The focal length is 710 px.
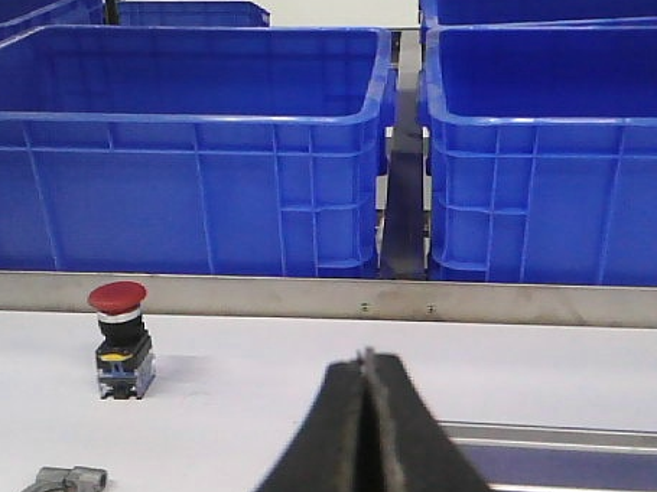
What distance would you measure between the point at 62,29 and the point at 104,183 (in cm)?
34.3

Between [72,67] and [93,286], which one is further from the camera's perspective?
[72,67]

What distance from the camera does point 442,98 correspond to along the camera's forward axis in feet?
1.88

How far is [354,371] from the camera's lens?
0.11 m

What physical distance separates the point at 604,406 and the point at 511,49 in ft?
1.48

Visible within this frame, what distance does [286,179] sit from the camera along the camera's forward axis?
0.57m

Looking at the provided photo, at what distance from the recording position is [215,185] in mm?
585

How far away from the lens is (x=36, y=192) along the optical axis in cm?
60.7

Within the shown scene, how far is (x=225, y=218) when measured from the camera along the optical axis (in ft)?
1.97

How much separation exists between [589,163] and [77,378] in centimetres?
41.5

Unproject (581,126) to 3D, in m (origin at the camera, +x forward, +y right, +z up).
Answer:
(0.518, 0.187, 0.089)

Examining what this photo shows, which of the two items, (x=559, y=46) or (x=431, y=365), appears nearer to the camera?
(x=431, y=365)

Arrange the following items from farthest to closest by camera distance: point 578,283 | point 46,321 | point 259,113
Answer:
point 259,113 > point 46,321 > point 578,283

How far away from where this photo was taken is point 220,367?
1.794ft

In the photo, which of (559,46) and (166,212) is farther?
(559,46)

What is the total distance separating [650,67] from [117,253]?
1.970ft

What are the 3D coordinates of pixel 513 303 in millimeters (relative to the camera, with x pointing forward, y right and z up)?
(593, 155, -48)

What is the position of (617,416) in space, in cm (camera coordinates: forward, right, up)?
(47.6, 19.2, -11.3)

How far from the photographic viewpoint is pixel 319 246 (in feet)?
1.98

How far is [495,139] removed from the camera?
0.53 meters

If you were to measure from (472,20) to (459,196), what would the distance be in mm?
588

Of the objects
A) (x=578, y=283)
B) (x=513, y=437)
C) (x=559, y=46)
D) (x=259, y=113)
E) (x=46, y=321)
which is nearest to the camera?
(x=513, y=437)

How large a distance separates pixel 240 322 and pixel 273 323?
0.095ft
